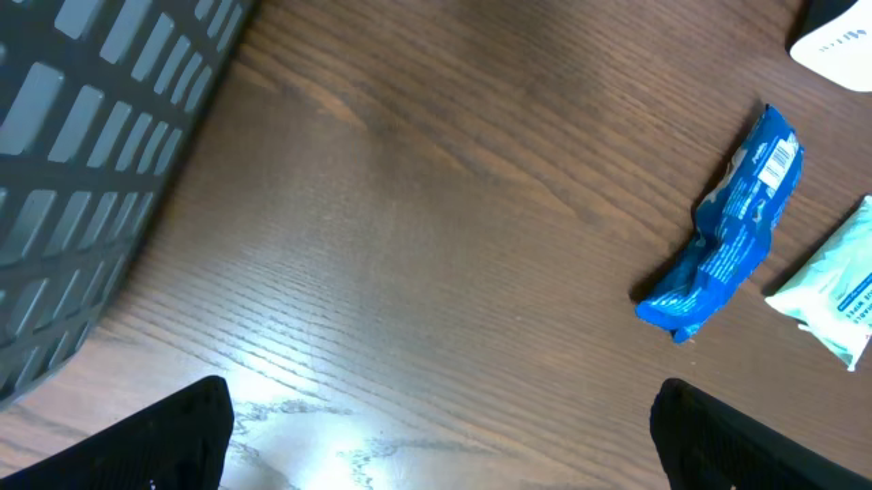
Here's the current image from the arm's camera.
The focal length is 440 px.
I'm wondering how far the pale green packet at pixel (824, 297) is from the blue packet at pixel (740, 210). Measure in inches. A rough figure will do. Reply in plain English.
The estimated distance from the pale green packet at pixel (824, 297) to the blue packet at pixel (740, 210) is 5in.

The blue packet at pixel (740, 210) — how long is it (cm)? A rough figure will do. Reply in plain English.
The real-world length of the blue packet at pixel (740, 210) comes to approximately 16cm.

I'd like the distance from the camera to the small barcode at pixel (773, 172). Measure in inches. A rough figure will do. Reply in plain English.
From where the picture was taken, the small barcode at pixel (773, 172) is about 12in away.

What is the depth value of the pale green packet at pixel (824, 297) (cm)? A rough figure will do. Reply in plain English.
In this image, the depth of the pale green packet at pixel (824, 297) is roughly 34cm.

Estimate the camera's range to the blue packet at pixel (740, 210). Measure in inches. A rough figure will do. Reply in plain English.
From the viewpoint of this photo, the blue packet at pixel (740, 210) is 12in away.

